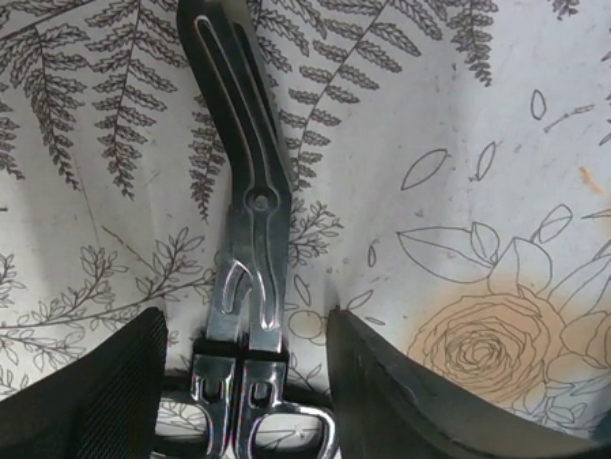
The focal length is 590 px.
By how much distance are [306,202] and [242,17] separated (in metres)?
0.043

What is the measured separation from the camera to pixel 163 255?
0.141 meters

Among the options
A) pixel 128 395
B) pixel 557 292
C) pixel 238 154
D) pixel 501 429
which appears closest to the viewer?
pixel 501 429

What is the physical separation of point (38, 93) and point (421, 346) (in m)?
0.112

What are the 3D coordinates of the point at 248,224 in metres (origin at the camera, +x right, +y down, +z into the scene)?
(-0.013, -0.001, 0.135)

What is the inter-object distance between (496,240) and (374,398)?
0.064m

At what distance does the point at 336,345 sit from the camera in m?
0.137

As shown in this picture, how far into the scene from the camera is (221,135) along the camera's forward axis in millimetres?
124

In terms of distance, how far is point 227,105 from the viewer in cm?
12.0

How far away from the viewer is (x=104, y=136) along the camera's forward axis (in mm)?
126

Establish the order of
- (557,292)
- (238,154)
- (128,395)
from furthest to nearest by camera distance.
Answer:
(557,292) > (238,154) > (128,395)

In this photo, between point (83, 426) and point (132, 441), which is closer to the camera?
point (83, 426)

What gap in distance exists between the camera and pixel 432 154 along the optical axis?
132 mm

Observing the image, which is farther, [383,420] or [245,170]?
[245,170]

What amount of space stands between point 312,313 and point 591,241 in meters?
0.068

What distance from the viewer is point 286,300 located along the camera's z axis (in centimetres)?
14.9

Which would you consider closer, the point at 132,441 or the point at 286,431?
the point at 132,441

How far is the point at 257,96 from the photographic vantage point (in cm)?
12.0

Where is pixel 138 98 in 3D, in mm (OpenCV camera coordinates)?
(-36, -28, 123)

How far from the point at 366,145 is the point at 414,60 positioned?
0.020 m

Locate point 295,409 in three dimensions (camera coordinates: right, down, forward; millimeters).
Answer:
(-3, 50, 161)

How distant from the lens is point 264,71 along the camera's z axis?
12.1 centimetres

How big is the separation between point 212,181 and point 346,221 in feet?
0.106
